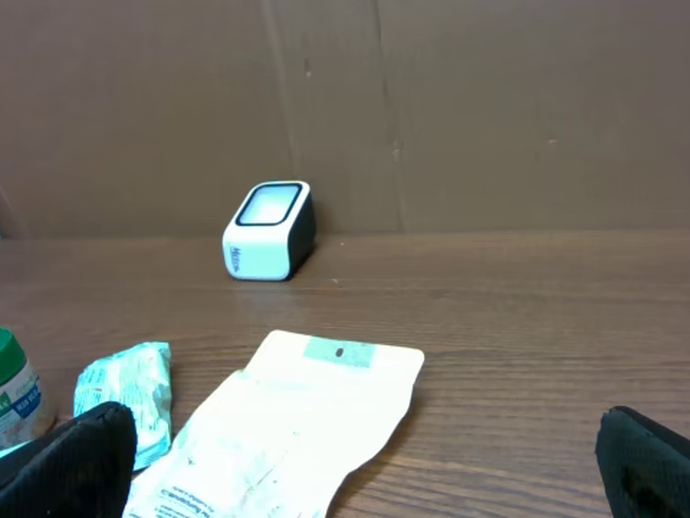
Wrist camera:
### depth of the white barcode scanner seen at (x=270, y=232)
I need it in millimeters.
Its depth is about 547 millimeters.

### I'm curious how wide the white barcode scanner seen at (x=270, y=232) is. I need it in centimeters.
Looks like 11 centimeters.

